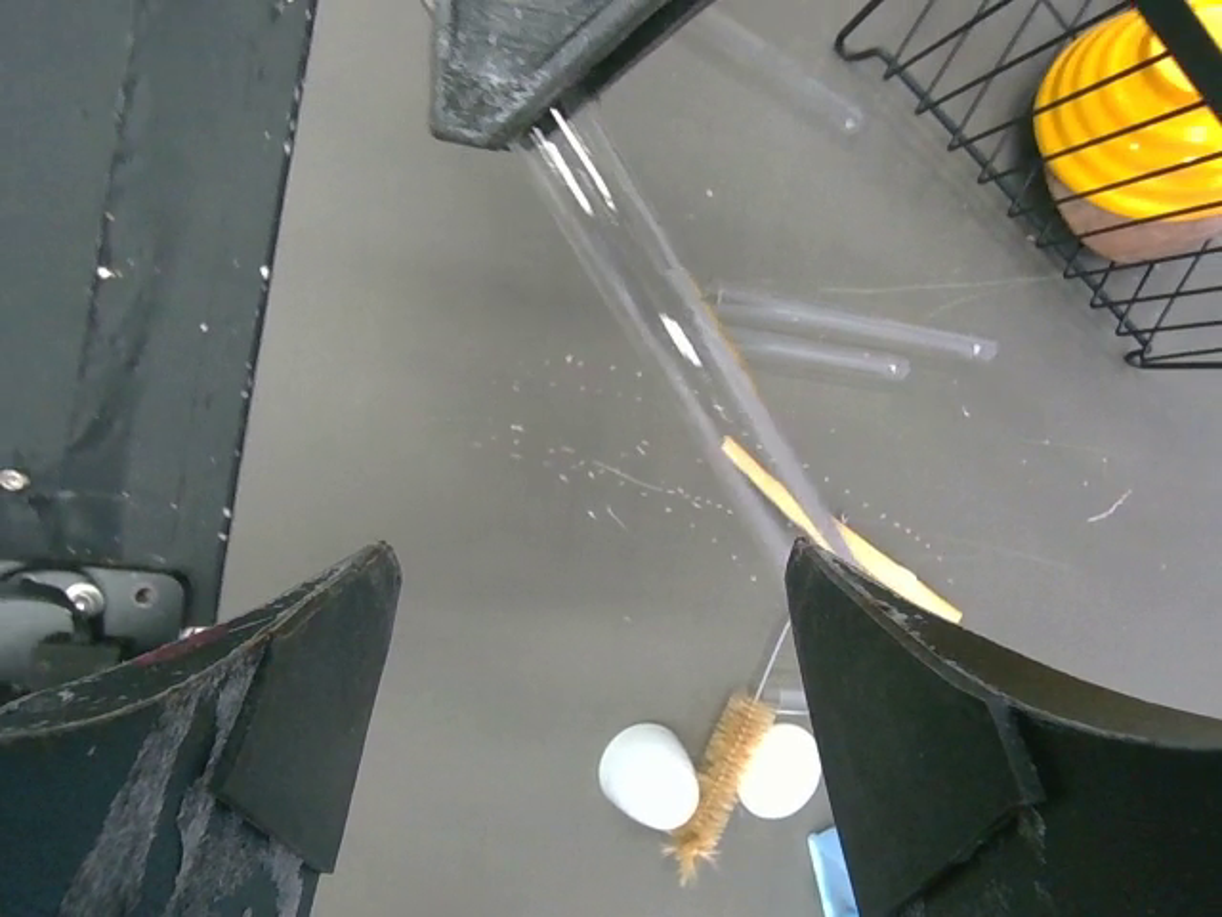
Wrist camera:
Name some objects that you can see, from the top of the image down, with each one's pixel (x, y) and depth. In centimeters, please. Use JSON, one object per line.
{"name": "yellow plastic object", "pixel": [1117, 75], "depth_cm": 34.4}
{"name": "black wire basket", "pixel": [1098, 125], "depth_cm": 37.3}
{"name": "white round object", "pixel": [646, 770], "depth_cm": 34.9}
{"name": "white round object", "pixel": [781, 774], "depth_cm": 39.7}

